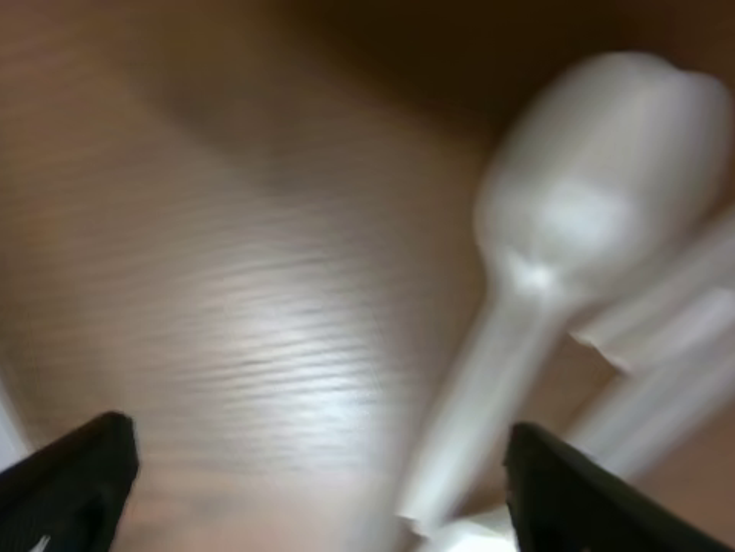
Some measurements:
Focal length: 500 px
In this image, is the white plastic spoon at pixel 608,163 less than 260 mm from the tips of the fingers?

yes

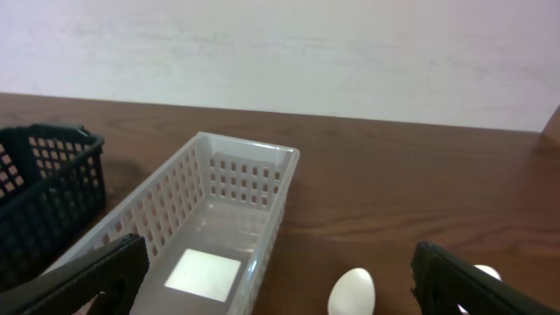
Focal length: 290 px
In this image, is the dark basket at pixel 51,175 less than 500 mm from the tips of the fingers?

yes

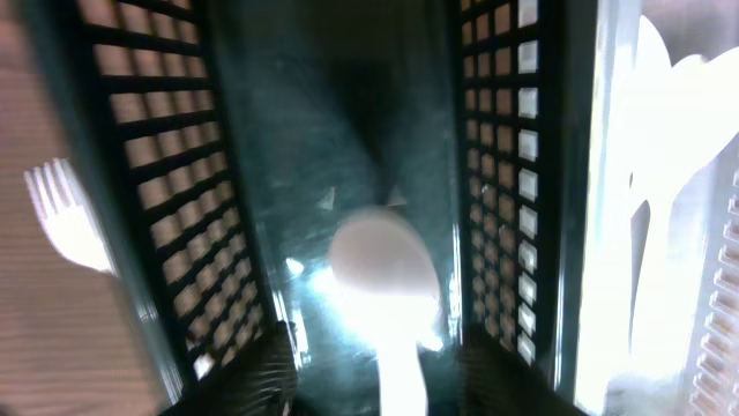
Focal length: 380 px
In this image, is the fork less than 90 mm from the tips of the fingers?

no

